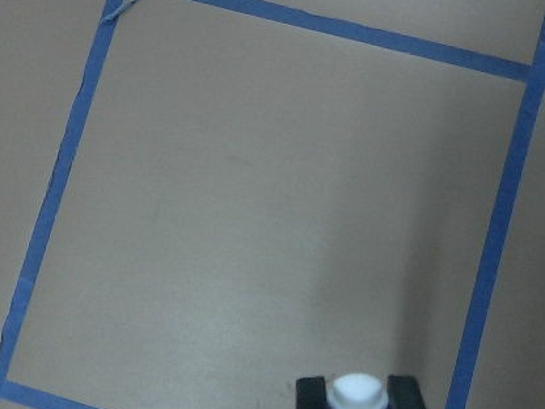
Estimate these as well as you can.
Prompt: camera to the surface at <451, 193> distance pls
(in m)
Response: Approximately 0.32 m.

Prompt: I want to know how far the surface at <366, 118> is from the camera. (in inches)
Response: Approximately 13 in.

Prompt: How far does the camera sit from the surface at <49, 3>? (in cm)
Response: Approximately 36 cm.

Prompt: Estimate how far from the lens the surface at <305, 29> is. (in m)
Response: Approximately 0.34 m.

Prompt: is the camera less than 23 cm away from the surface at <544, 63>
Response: Nope.

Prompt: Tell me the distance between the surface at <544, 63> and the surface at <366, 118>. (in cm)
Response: Approximately 10 cm.

